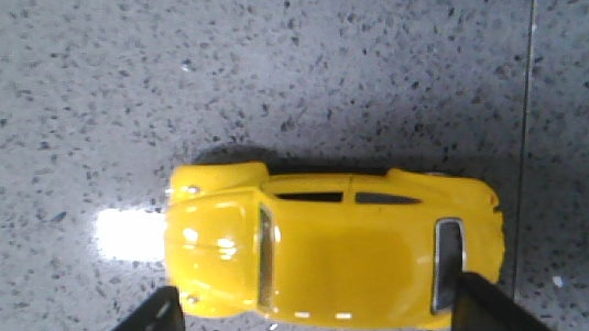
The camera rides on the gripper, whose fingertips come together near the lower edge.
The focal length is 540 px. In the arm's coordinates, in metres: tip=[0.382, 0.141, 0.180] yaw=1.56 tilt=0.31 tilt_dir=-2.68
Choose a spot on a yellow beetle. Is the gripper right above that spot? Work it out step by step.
Yellow beetle: pixel (313, 249)
Spot straight below the gripper: (344, 277)
Error right in the picture ~ -0.008 m
Error up in the picture ~ 0.008 m
Picture right, in the arm's axes = (cos(yaw), sin(yaw)) = (cos(1.56), sin(1.56)) = (0.011, 1.000)
Picture up, in the arm's axes = (-sin(yaw), cos(yaw)) = (-1.000, 0.011)
Move = error right * picture right + error up * picture up = -0.008 * (0.011, 1.000) + 0.008 * (-1.000, 0.011) = (-0.008, -0.008) m
New position = tip + move = (0.382, 0.141) + (-0.008, -0.008) = (0.374, 0.133) m
Distance to move = sqrt((-0.008)**2 + (-0.008)**2) = 0.011 m
Lined up (within 0.02 m)? 0.011 < 0.02, so yes
